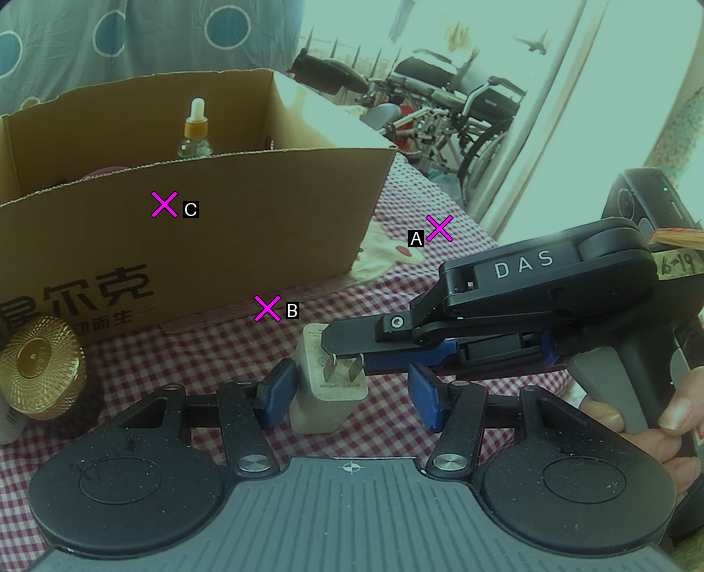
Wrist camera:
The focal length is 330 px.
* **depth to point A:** 351mm
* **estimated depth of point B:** 211mm
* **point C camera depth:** 127mm
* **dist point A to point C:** 288mm
